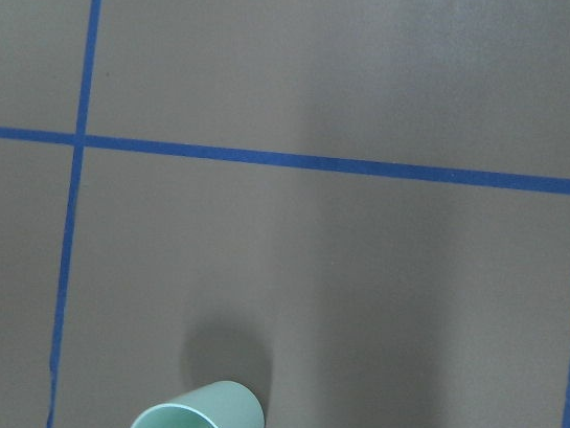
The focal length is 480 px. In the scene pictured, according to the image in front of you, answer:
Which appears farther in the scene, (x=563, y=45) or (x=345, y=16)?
(x=345, y=16)

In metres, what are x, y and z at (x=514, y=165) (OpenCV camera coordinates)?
(0.161, -0.034, 0.335)

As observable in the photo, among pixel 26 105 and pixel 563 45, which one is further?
pixel 26 105

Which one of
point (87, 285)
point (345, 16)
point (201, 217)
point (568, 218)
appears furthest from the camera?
point (87, 285)

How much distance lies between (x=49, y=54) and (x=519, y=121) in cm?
40.9

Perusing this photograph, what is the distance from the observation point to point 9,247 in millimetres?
459

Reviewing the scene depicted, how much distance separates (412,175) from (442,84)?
0.070 meters

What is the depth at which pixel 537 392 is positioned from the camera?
0.325 metres

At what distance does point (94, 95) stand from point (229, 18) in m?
0.141

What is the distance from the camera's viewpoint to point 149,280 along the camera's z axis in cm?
41.5

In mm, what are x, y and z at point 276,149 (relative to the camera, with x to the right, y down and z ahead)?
(-7, -52, 387)

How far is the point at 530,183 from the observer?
33.1 cm

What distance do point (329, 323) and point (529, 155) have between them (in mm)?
189

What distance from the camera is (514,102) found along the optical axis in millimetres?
337

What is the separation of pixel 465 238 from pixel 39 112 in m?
0.392

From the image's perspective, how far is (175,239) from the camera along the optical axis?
40.9 cm

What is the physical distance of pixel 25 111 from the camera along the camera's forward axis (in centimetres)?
46.0

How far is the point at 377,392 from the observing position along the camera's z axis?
0.356 metres

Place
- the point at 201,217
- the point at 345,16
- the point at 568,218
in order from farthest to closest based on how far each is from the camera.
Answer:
the point at 201,217
the point at 345,16
the point at 568,218

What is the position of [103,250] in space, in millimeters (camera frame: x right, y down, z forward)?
(-160, 32, 429)

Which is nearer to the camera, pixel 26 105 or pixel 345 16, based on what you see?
pixel 345 16

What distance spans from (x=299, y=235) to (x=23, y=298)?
0.271 meters

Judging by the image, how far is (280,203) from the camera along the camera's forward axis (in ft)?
1.259
